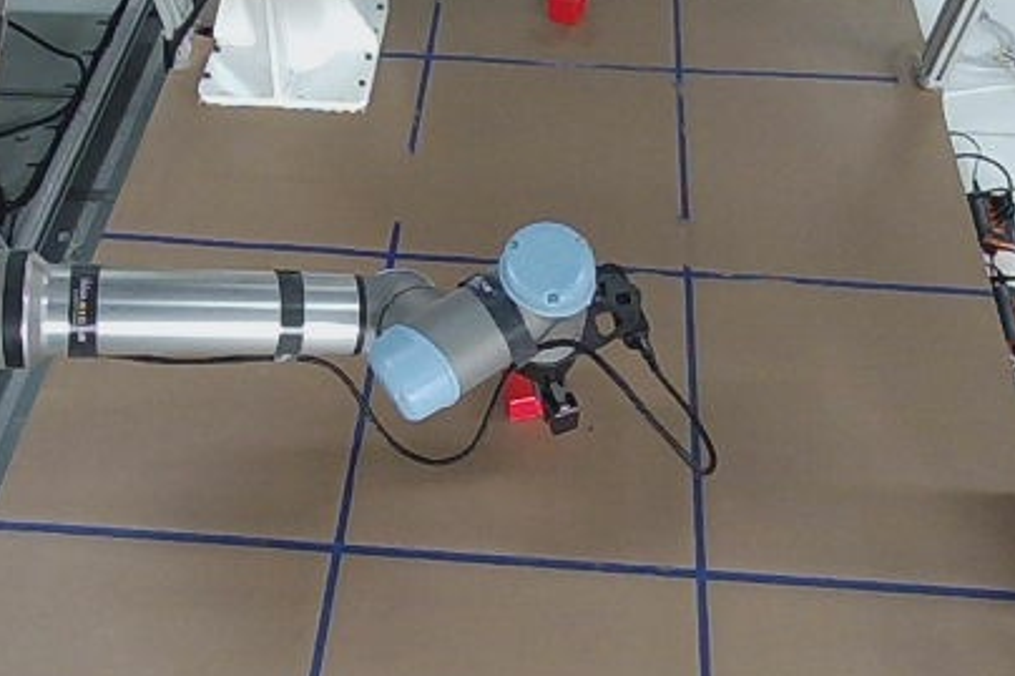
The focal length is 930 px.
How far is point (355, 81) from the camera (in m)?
1.430
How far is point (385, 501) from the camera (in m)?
1.057
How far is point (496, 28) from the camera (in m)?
1.528
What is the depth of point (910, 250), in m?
1.266
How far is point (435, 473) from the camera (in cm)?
107.4
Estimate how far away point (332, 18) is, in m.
1.414
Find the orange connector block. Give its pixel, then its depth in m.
(993, 207), 1.387 m
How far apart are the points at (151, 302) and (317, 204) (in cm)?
57.0
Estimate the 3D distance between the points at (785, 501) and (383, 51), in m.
0.909
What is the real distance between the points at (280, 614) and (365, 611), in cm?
9.1
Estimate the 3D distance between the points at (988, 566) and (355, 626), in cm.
68.7
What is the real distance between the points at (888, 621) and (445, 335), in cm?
60.7
